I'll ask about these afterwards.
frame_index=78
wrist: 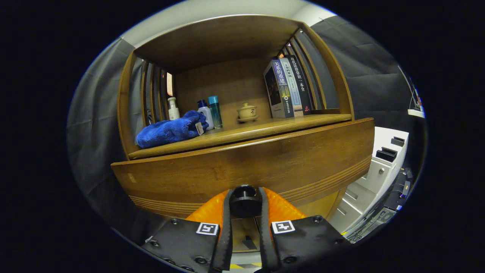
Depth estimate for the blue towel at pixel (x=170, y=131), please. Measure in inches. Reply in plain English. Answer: 9.7 in from the camera.
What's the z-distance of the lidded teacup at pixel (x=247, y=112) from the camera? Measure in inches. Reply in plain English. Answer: The depth is 19.1 in.
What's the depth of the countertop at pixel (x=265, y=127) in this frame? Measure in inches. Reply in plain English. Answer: Depth: 8.9 in.
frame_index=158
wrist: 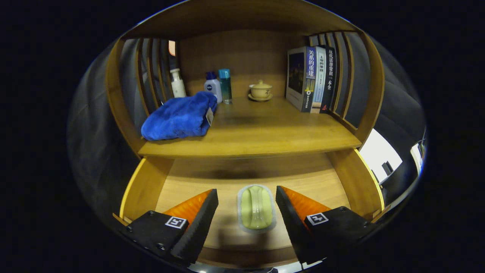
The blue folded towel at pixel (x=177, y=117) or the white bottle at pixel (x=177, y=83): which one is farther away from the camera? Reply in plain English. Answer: Farther: the white bottle
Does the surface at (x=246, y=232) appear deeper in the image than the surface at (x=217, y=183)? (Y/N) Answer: N
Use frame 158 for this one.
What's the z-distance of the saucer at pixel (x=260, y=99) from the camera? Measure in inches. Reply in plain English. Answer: About 17.0 in.
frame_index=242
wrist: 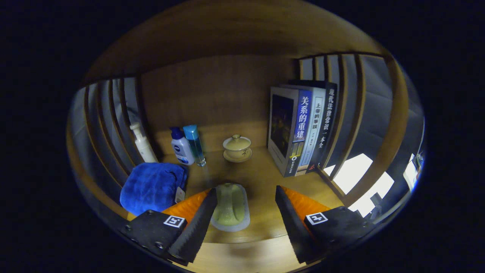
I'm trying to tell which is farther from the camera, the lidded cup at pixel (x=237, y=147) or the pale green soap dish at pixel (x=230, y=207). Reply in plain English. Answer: The lidded cup is further.
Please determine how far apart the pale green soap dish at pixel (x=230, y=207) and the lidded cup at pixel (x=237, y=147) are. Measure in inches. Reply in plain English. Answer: Around 8.2 in.
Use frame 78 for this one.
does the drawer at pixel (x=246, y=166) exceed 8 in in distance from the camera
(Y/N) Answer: N
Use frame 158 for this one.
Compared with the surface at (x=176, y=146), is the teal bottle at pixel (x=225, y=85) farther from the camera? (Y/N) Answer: Y
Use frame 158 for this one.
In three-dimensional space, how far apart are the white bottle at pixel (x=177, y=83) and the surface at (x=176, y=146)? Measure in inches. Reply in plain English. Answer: 11.5 in or so.
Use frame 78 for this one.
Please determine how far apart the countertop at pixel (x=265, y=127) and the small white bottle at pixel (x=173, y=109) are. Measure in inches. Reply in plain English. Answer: Close to 16.7 in.
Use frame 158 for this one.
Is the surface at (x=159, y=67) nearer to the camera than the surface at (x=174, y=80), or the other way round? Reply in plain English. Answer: The surface at (x=159, y=67), I think.
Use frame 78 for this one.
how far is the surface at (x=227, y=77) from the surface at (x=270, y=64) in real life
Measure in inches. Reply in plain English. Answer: They're about 9.5 in apart.
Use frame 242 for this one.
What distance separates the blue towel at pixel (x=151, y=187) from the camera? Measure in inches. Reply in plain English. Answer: Close to 8.1 in.
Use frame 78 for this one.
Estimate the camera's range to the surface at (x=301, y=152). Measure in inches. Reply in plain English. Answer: The depth is 6.2 in.
